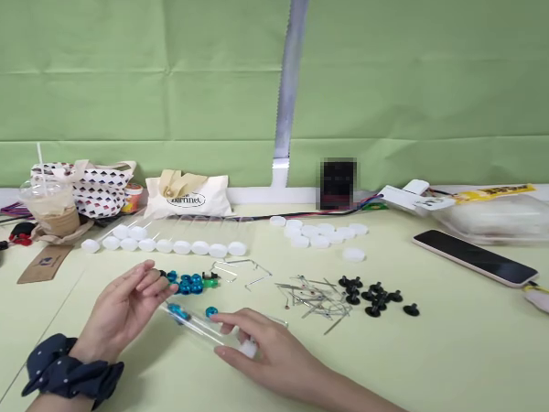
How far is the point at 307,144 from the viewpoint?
2.245 ft

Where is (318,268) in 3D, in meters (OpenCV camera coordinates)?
(0.071, 0.142, 0.567)

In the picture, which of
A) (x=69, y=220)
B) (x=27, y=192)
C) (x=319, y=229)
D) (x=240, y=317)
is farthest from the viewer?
(x=319, y=229)

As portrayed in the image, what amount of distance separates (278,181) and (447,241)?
0.365 metres

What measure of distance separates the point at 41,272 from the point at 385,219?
73.1cm

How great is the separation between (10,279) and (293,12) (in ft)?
2.729

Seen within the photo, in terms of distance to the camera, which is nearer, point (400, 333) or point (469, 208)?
point (400, 333)

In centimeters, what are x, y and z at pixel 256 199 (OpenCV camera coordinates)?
(-4.6, -2.2, 71.0)

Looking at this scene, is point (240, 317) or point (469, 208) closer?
point (240, 317)

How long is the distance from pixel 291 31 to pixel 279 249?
56.5cm

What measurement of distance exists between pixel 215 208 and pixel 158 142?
0.242 meters

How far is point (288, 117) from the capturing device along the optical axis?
686 mm

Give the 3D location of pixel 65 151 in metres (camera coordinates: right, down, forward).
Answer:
(-0.486, -0.169, 0.581)

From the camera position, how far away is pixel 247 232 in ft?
2.064

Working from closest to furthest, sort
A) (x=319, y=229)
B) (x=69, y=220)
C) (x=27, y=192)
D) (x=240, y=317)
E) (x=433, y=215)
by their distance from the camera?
(x=240, y=317)
(x=27, y=192)
(x=69, y=220)
(x=319, y=229)
(x=433, y=215)

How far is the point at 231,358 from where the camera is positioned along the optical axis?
33.0cm

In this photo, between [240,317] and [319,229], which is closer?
[240,317]

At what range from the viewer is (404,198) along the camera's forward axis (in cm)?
73.5

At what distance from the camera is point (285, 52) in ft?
1.898

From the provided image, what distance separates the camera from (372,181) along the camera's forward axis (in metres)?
0.756

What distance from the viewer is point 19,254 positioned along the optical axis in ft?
1.633

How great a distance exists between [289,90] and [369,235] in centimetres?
44.3

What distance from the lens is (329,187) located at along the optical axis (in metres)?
0.778
